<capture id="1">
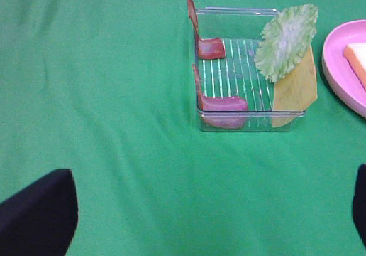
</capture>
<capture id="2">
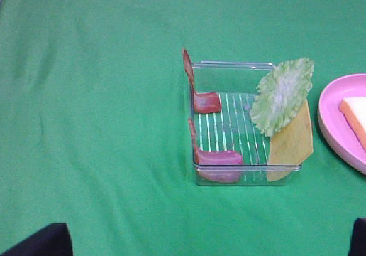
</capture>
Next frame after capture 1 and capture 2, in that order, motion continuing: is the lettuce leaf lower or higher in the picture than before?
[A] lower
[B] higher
A
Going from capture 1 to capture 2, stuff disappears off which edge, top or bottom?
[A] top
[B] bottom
B
